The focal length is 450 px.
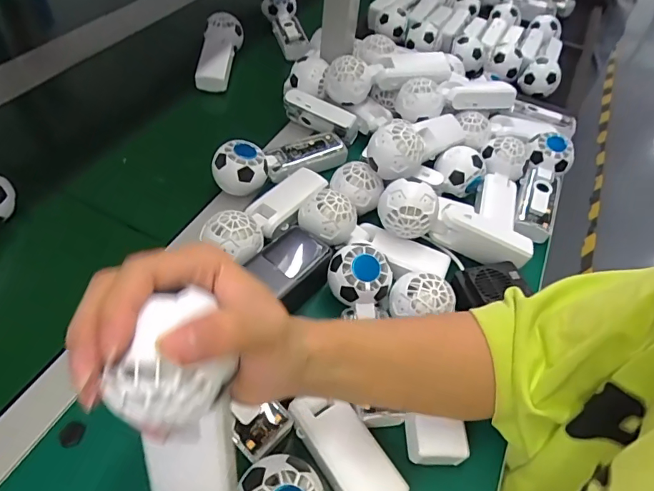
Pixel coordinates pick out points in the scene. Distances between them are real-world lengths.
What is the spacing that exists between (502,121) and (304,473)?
1.746 feet

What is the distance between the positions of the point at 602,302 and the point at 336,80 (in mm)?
438

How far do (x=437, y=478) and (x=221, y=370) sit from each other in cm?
26.1

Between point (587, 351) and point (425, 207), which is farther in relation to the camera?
point (425, 207)

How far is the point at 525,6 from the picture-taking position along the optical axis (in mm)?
971

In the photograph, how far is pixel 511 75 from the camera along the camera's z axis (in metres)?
0.738

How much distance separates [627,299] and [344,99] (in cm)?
44.3

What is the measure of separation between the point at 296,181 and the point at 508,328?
29.9 cm

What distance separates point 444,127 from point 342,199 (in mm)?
198

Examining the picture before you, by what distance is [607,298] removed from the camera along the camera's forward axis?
30.4cm

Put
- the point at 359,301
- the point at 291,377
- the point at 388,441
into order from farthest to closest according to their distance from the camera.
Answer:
the point at 359,301 → the point at 388,441 → the point at 291,377

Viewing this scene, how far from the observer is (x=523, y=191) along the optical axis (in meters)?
0.582

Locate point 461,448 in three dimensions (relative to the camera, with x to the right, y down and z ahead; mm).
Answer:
(107, 161, 356)

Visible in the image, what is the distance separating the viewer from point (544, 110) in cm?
69.2

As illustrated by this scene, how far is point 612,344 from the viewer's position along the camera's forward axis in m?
0.285

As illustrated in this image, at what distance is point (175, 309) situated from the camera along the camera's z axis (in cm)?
20.3

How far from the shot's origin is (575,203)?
1.903 meters

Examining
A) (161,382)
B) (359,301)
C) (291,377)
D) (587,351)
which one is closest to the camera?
(161,382)

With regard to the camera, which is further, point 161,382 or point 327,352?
point 327,352

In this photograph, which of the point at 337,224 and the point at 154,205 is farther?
the point at 154,205

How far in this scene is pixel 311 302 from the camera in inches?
19.45

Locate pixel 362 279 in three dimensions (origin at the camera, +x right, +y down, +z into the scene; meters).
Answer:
(0.034, 0.033, 0.430)

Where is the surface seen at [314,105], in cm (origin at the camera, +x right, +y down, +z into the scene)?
(-1.7, -19.2, 62.3)
